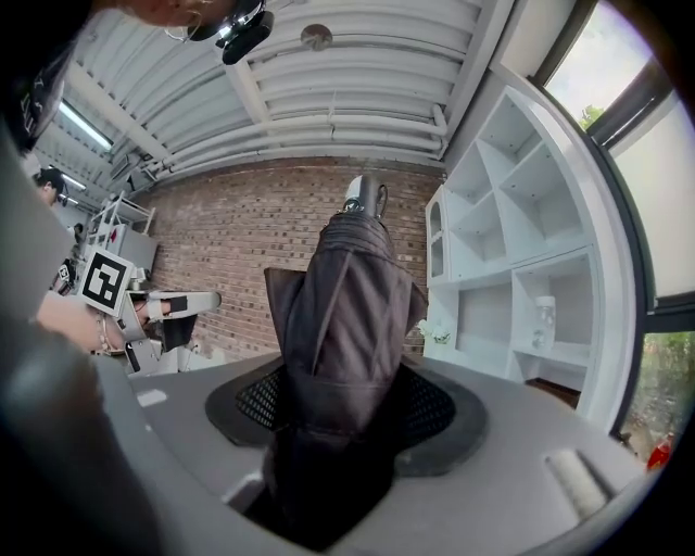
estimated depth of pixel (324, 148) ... 130 centimeters
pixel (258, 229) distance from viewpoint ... 134 centimeters
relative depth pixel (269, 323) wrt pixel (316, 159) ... -24 centimeters
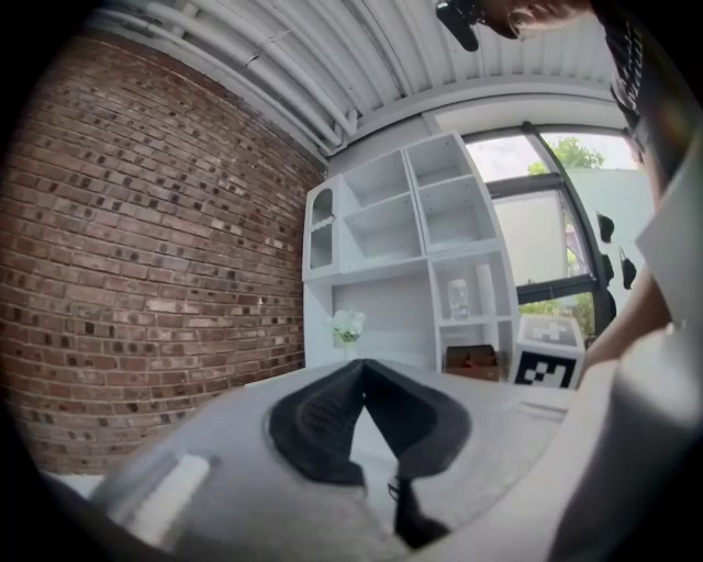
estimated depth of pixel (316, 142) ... 114 centimeters
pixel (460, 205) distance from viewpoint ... 74 centimeters
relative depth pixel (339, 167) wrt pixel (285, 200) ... 38 centimeters
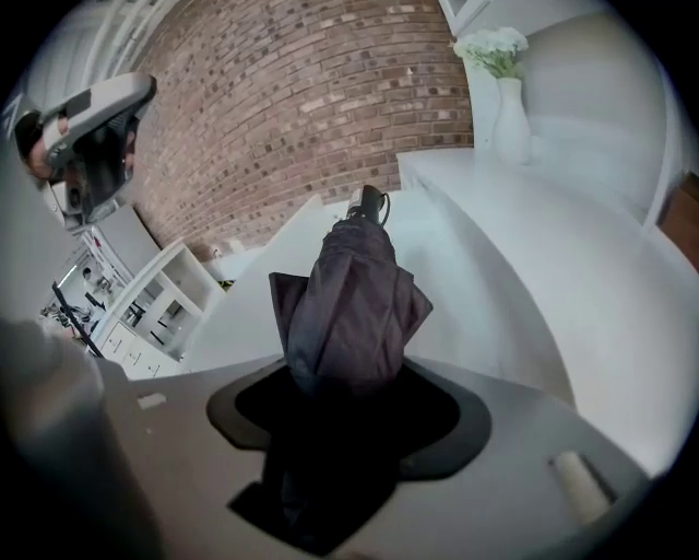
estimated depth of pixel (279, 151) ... 73 centimeters
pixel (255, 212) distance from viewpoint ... 101 centimeters
